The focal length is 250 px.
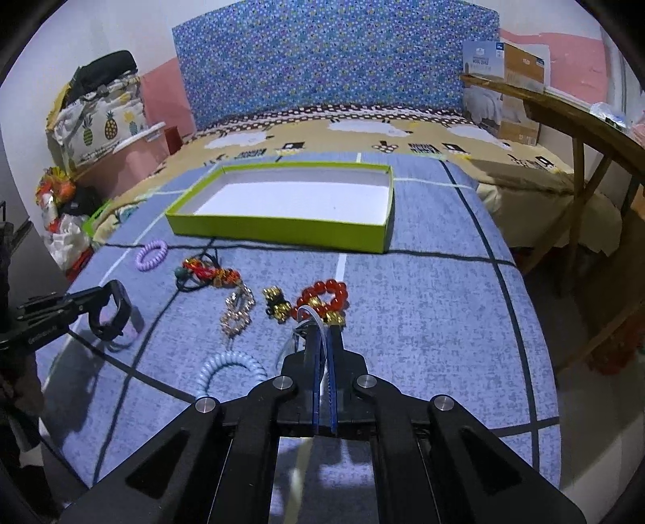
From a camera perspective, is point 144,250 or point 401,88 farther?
point 401,88

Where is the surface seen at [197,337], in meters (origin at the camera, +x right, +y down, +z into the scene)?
(-0.101, 0.055, 0.182)

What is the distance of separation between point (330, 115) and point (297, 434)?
1.31 meters

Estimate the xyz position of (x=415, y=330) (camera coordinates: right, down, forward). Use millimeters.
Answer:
(69, 44, 170)

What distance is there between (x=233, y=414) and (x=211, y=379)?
109 millimetres

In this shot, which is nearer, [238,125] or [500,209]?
[500,209]

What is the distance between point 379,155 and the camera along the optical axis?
0.41 meters

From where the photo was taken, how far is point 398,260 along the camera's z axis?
8.73 inches

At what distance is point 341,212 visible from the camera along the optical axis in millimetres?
287

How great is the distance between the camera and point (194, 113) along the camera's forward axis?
1.21m

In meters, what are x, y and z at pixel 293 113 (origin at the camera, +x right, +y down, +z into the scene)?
(-0.152, -0.870, 1.169)

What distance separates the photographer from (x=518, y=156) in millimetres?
653

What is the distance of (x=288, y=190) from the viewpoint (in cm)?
34.4

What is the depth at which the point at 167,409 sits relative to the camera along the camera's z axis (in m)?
0.13

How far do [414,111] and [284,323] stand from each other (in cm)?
138.2

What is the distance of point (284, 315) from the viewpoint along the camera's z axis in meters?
0.19

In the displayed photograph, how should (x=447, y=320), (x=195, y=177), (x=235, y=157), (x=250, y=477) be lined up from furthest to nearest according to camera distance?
(x=235, y=157), (x=195, y=177), (x=447, y=320), (x=250, y=477)

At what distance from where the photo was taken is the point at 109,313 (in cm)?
20.3

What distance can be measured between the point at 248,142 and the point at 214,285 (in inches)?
32.99

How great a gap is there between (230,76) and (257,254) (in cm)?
146.2

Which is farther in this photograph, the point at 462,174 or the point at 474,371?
the point at 462,174

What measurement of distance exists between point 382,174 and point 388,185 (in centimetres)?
1.8

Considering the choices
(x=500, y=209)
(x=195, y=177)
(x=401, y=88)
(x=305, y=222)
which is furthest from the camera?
(x=401, y=88)
